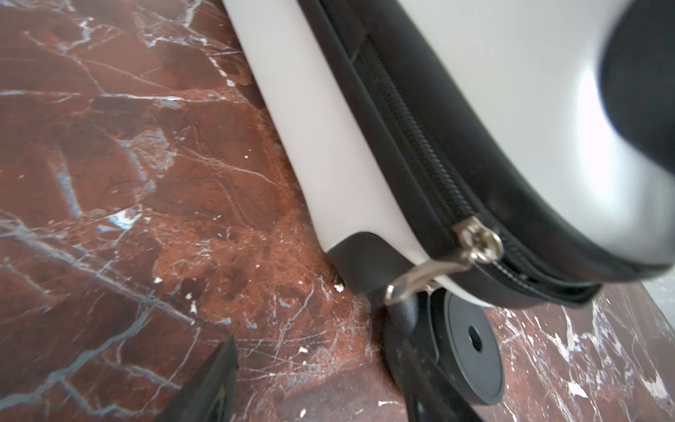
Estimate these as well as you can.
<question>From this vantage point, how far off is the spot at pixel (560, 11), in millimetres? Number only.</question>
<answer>64</answer>
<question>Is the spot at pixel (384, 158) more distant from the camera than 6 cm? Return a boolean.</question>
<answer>true</answer>
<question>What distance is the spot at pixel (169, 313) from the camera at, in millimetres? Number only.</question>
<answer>124</answer>
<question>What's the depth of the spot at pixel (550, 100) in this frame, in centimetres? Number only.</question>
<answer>6.8</answer>
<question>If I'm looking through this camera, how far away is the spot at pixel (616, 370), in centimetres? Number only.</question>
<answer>33.5</answer>
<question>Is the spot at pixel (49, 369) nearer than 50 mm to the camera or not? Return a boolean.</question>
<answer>false</answer>
